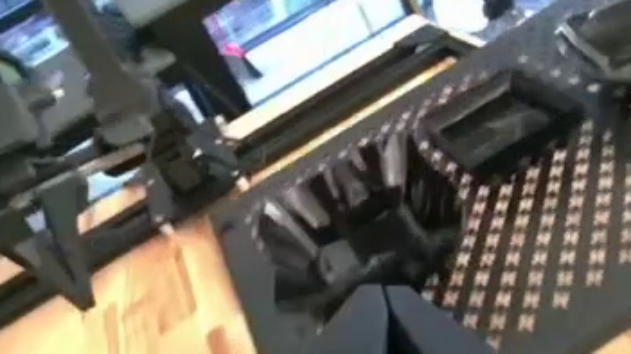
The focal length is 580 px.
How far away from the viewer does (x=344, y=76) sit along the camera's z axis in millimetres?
824

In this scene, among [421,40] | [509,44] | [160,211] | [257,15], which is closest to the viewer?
[509,44]

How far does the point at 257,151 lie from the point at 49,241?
40.5cm

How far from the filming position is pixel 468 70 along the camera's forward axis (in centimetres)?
39.2

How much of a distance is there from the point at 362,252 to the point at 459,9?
6.596 feet

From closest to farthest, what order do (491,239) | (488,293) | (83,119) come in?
(488,293) < (491,239) < (83,119)

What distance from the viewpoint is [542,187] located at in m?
0.27

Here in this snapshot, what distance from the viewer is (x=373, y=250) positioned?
28.8cm

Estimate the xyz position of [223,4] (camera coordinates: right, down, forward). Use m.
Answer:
(-0.168, -0.318, 1.101)

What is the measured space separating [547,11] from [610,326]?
26.5cm

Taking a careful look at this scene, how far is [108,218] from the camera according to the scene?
2.580 feet

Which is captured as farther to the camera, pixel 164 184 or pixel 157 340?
pixel 164 184

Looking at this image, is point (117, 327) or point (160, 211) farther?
point (160, 211)

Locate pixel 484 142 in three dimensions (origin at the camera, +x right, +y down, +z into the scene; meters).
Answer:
(0.083, -0.017, 0.285)

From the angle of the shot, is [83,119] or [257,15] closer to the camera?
[83,119]

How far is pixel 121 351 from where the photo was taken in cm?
57.2

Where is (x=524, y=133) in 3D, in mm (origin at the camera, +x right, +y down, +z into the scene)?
(101, -21, 280)

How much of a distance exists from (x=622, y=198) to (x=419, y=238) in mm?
90

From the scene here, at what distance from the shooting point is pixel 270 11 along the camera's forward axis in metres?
3.68

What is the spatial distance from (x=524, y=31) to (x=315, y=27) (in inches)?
131.57

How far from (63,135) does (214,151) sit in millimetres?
469

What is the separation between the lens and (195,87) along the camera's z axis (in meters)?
1.15

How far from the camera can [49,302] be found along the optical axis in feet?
2.32
